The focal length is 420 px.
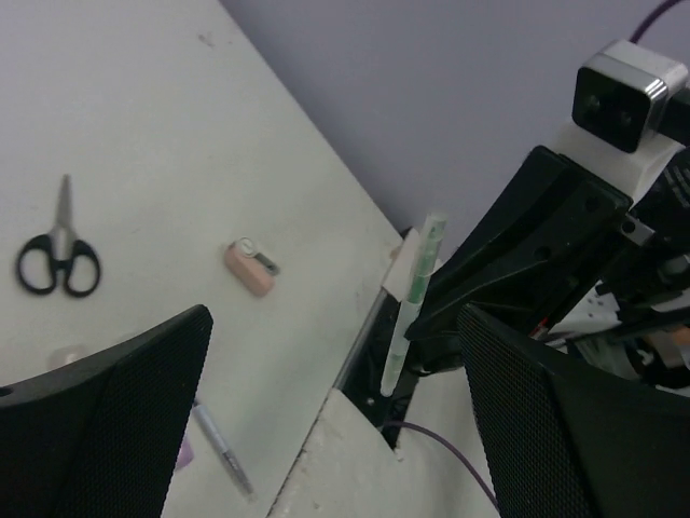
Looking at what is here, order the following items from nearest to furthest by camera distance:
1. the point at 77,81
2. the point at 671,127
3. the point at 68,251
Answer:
the point at 671,127, the point at 68,251, the point at 77,81

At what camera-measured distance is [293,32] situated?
2.250 ft

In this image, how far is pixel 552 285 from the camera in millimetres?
233

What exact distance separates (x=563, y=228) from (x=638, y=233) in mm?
39

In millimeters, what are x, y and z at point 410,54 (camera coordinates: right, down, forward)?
(90, -321, 646)

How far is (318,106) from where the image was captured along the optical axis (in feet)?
2.42

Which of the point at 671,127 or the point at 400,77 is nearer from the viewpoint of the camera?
the point at 671,127

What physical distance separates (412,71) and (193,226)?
0.43m

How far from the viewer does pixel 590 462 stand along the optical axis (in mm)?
73

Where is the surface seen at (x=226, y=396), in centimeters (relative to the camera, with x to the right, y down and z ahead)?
(-12.0, 12.9, 40.1)

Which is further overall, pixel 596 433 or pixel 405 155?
pixel 405 155

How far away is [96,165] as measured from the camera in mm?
399

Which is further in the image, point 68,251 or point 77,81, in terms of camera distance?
point 77,81

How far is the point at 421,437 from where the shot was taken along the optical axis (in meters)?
0.58

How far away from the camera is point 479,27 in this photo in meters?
0.60

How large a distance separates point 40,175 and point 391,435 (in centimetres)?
47.5

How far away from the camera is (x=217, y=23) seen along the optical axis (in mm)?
629

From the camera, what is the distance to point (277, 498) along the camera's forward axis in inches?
15.63

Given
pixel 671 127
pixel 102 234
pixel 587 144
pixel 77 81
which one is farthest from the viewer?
pixel 77 81

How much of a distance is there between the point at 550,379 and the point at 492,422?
3.4cm

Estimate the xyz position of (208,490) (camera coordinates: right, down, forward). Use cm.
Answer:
(-12.2, 19.4, 35.4)

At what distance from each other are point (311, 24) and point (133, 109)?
35.0 centimetres

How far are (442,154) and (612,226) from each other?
52.5 centimetres
